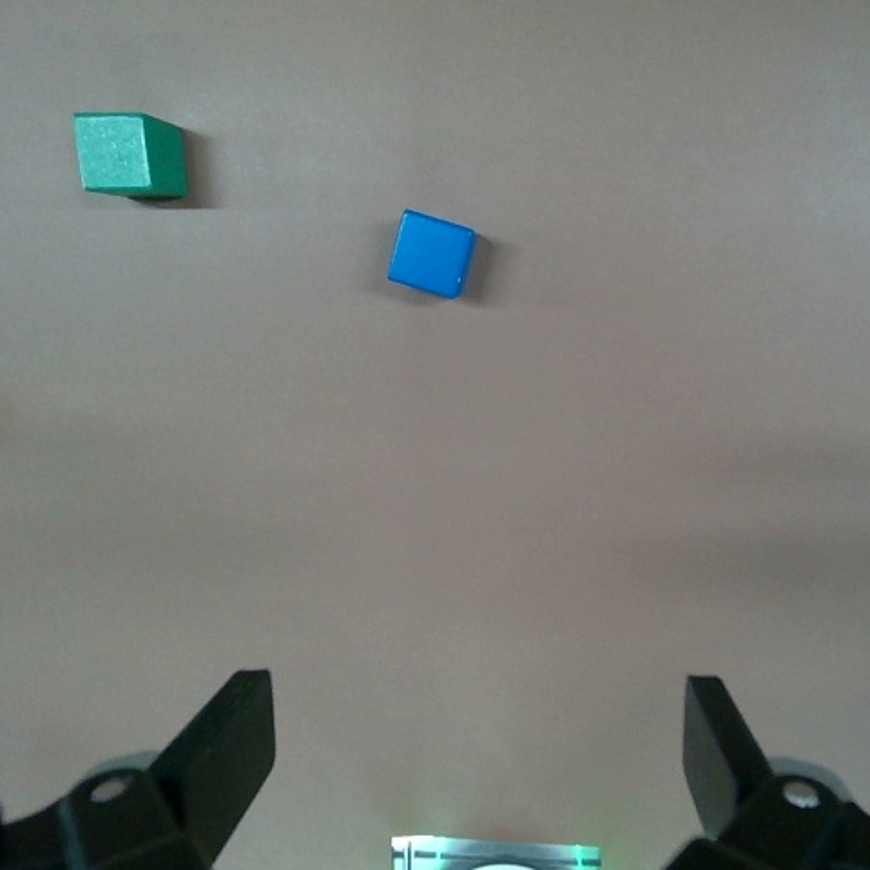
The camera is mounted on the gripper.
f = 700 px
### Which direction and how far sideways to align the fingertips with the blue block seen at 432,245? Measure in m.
From here, 0.055 metres to the left.

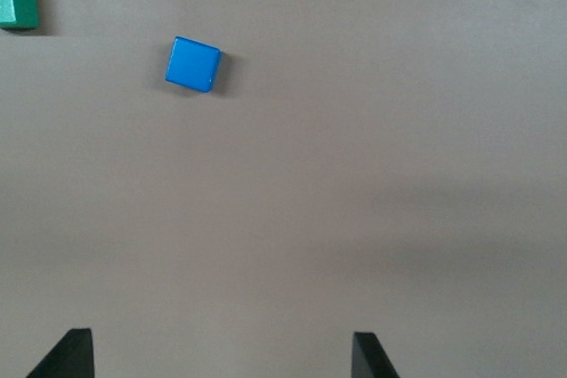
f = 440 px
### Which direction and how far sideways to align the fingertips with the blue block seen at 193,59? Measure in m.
From here, 0.055 metres to the left.

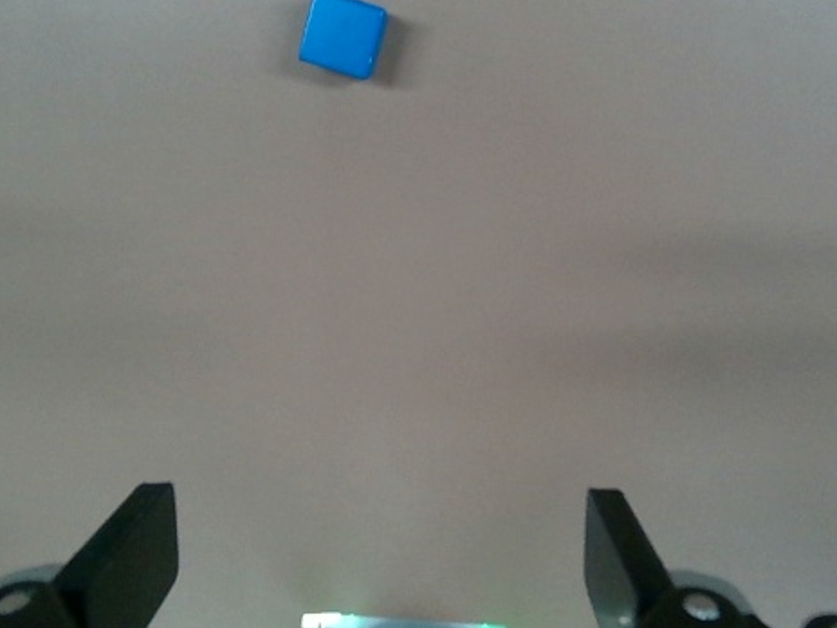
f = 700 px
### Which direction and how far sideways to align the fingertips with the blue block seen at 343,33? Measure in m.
From here, 0.047 metres to the left.

